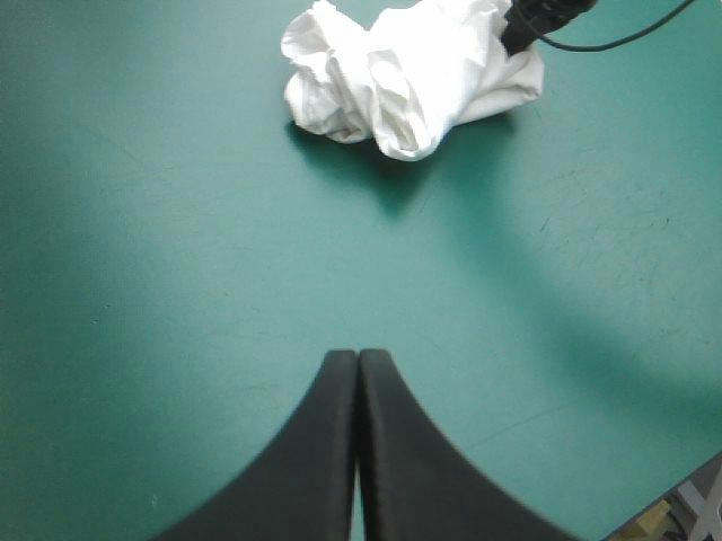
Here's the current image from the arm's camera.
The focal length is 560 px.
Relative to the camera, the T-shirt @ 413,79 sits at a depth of 0.44 metres.
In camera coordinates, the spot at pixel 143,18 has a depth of 0.58 metres.
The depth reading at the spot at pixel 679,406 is 0.44 metres.
